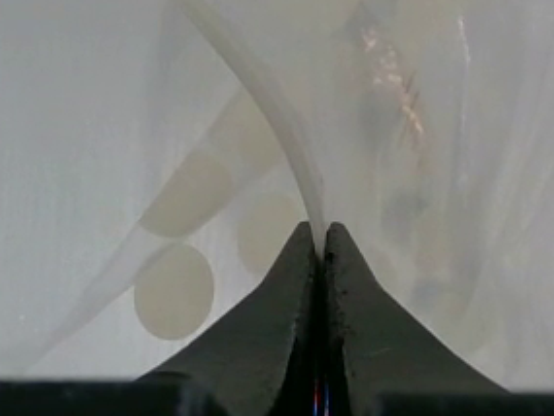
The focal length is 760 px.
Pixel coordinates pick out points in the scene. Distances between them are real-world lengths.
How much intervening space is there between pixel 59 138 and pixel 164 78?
58mm

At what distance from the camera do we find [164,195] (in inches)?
14.14

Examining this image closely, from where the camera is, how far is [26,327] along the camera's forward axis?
365mm

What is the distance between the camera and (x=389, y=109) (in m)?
0.357

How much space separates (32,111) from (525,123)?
0.240 metres

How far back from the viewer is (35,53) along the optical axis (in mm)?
357

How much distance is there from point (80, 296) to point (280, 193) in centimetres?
10.8

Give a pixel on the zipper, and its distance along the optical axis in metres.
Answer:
(255, 94), 0.355 metres

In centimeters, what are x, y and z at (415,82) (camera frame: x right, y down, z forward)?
(6.4, -6.2, 35.8)

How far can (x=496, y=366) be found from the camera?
0.363 meters

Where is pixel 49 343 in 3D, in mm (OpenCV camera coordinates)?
(-112, 64, 365)

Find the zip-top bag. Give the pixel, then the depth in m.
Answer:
(331, 57), 0.356 m

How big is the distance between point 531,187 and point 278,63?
0.457ft

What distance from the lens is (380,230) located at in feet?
1.171

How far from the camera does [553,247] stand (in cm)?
36.9

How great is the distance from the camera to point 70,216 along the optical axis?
36.1 cm
